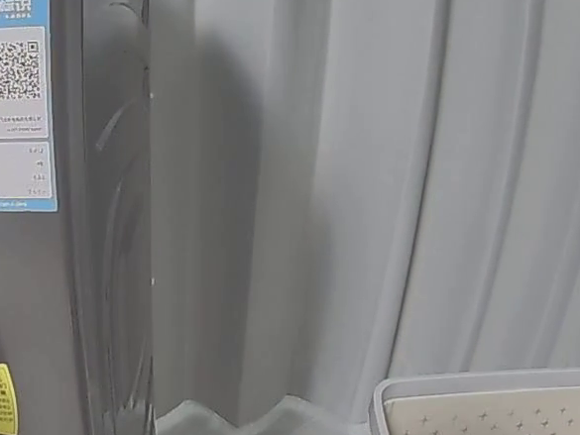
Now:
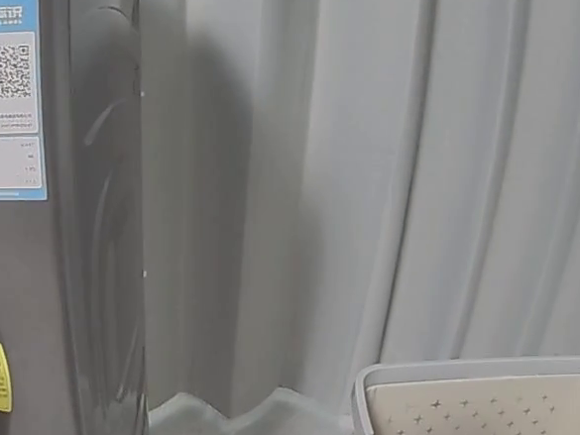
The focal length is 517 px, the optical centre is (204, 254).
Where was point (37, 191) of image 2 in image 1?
[45, 201]
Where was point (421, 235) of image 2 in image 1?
[434, 241]
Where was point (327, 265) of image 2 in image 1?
[338, 271]
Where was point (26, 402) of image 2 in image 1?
[32, 421]
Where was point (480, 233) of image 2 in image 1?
[494, 239]
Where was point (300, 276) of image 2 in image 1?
[310, 283]
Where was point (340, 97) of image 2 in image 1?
[352, 100]
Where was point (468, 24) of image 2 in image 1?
[483, 26]
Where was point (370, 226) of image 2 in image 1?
[382, 232]
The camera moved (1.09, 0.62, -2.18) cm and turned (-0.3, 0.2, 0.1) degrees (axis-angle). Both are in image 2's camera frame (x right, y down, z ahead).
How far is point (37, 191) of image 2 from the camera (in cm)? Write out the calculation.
In image 1: (45, 201)
Lens distortion: small
Without the rotation = (45, 201) rotated by (0.3, -0.2, -0.1) degrees = (43, 198)
Disparity in y = 198 - 191 = 7 px, too small to triangulate
Depth ~ 27.6 cm
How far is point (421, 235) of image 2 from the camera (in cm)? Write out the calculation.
In image 1: (434, 241)
Lens distortion: too large to triangulate
Depth ~ 91.2 cm
